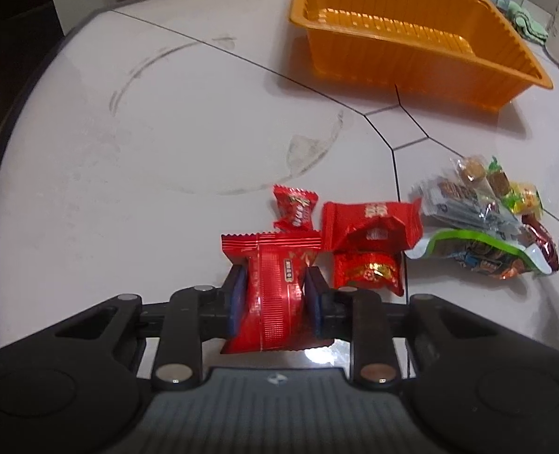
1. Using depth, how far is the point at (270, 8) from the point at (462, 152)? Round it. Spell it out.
Twelve inches
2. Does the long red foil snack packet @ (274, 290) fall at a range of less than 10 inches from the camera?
Yes
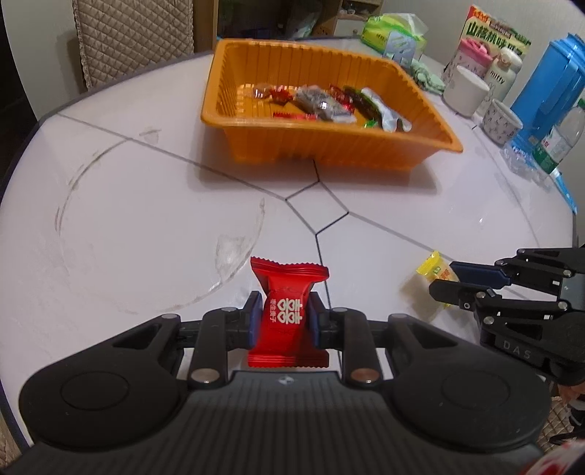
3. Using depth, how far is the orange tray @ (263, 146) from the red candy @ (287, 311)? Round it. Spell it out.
Seven inches
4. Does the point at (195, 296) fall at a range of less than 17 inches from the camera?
Yes
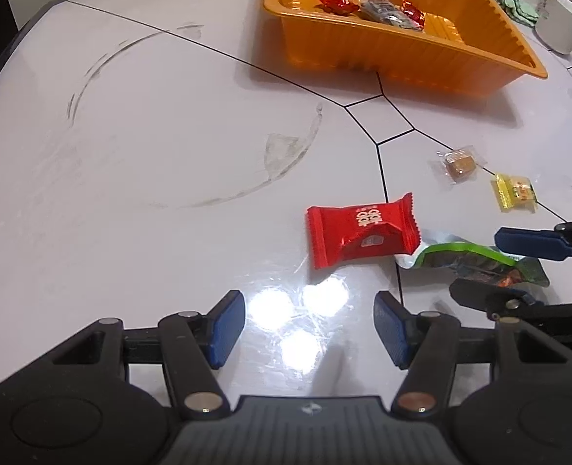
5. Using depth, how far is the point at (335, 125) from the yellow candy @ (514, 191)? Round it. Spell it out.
Six inches
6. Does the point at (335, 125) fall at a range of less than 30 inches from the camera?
Yes
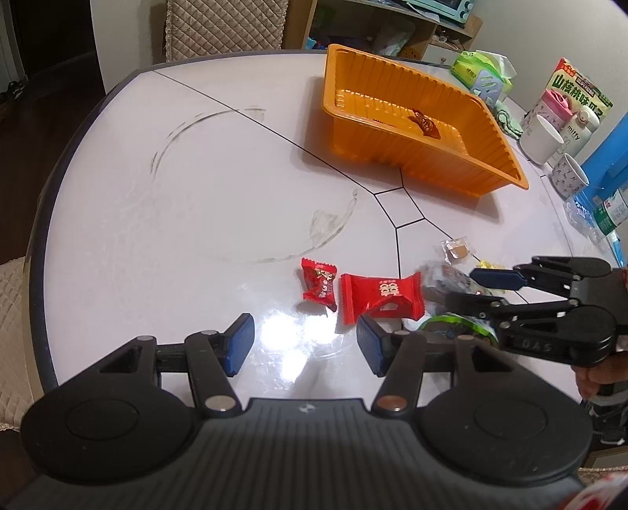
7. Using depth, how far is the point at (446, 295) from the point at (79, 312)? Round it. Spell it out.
Twelve inches
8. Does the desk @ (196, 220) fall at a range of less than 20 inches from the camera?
Yes
